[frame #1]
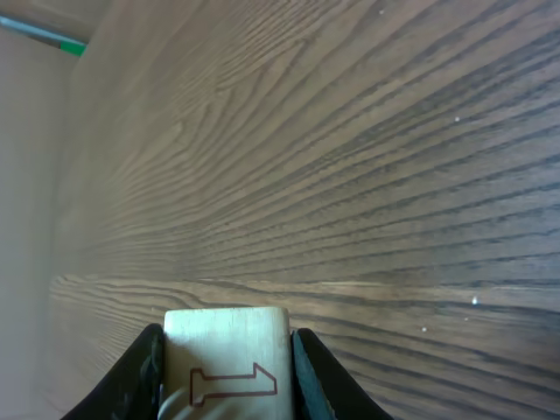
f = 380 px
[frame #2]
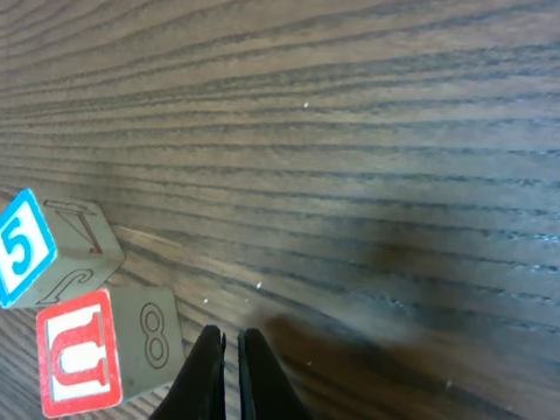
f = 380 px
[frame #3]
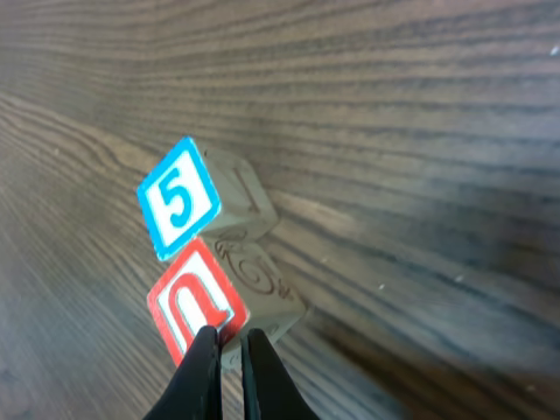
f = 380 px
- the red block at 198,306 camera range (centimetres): 10.3
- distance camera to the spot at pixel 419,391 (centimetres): 10.0
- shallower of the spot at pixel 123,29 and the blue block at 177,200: blue block at 177,200
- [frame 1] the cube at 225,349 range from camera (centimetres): 8.0
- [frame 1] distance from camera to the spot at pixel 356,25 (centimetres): 16.8
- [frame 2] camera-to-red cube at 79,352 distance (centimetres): 9.9
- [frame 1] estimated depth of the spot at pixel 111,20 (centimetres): 48.6
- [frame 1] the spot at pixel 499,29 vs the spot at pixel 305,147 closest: spot at pixel 499,29
